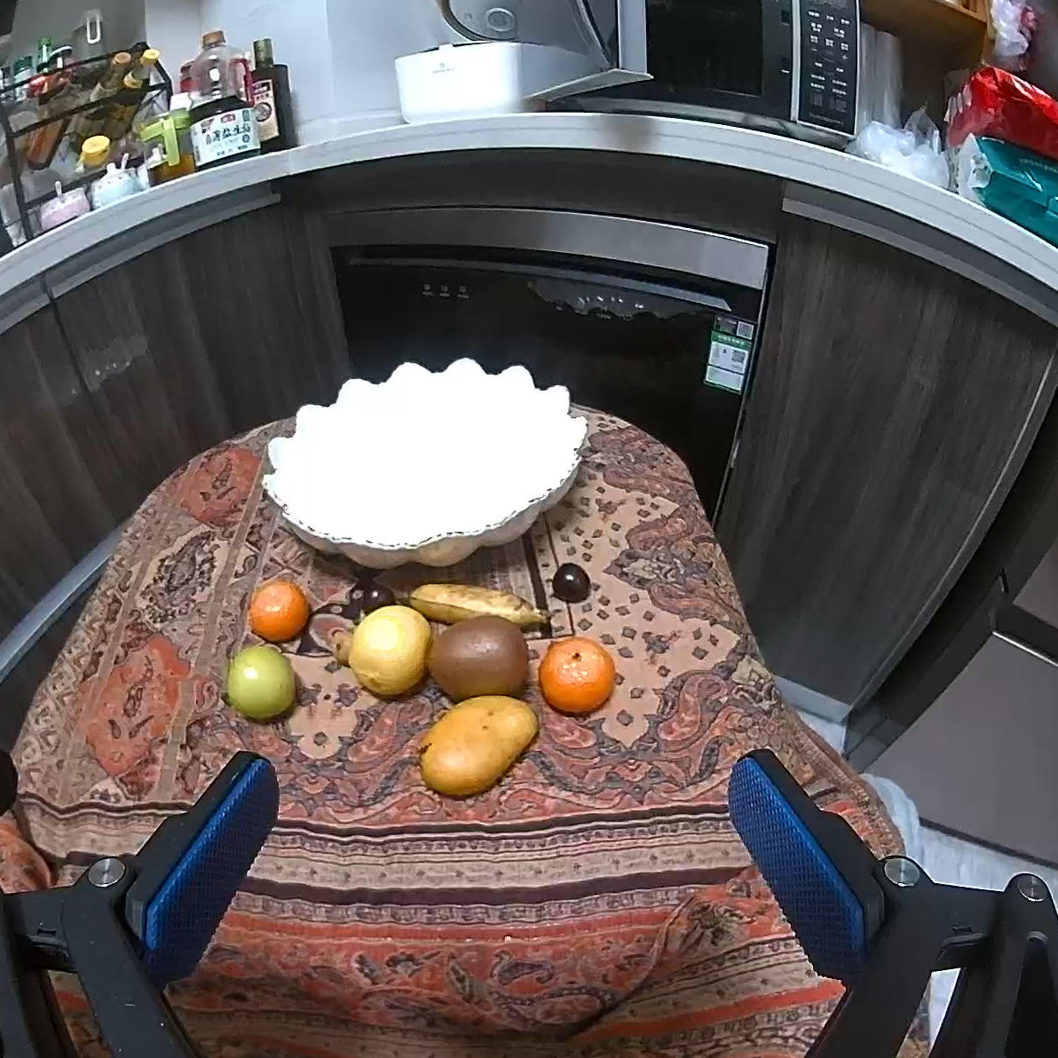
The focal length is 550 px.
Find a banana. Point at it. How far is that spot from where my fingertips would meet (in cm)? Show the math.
Where the fingertips would meet: pixel (506, 746), depth: about 12.9 cm
Banana: pixel (442, 602), depth: about 38.8 cm
Forward = object depth - fingertip depth = 38.8 - 12.9 = 25.9 cm
Right of the fingertips: about -4.4 cm
Down from the fingertips: about -3.2 cm
Distance = sqrt(forward^2 + right^2 + down^2) = sqrt(25.9^2 + (-4.4)^2 + (-3.2)^2) = 26.5 cm
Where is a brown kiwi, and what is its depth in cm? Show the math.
Pixel: (482, 654)
Edges: (429, 662), (528, 652)
Size in pixels = sqrt((528 - 429)^2 + (662 - 652)^2) = 100 px
Physical size: about 6.1 cm
Distance from the camera = focal length * physical size / size in pixels = 550 * 6.1 / 100 = 33.5 cm
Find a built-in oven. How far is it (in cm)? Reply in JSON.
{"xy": [629, 313], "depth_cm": 53.5}
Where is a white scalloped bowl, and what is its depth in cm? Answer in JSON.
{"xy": [422, 465], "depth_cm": 52.4}
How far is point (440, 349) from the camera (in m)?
0.70
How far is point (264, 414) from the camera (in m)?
0.74
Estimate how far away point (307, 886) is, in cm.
26.9
